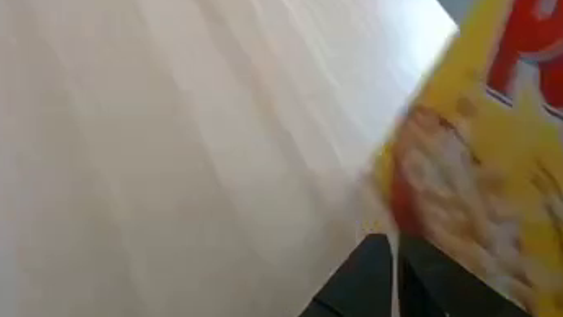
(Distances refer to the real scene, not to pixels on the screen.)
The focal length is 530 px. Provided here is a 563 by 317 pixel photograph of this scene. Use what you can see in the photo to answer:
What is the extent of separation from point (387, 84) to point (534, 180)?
84 mm

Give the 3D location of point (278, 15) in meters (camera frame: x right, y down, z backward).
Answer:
(-0.001, -0.050, -0.190)

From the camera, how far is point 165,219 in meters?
0.135

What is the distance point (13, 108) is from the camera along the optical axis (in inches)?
5.68

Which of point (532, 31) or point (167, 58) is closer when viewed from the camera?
point (532, 31)

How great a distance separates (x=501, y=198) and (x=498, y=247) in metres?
0.011

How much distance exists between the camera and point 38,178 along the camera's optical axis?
13.4 cm

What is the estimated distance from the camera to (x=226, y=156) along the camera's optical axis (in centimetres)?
15.0

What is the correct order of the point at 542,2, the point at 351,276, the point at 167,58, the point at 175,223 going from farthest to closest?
the point at 167,58 → the point at 175,223 → the point at 542,2 → the point at 351,276

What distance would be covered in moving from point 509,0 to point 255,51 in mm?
88

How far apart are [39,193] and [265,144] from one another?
5.8 cm

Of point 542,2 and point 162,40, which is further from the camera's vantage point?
point 162,40

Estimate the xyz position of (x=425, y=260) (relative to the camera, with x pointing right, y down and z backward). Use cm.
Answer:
(2.4, 1.7, -8.7)

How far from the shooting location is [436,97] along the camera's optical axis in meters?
0.131

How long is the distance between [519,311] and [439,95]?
0.073 m

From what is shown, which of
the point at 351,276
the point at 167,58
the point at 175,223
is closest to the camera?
the point at 351,276

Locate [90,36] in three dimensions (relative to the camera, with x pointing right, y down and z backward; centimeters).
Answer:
(-5.5, -3.5, -16.4)

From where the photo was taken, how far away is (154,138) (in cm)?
14.9

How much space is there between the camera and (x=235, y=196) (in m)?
0.144

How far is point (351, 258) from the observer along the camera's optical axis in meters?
0.090

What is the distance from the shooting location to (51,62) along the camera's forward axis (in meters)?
0.155

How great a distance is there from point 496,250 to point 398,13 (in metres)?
0.120

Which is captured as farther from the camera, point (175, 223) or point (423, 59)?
point (423, 59)
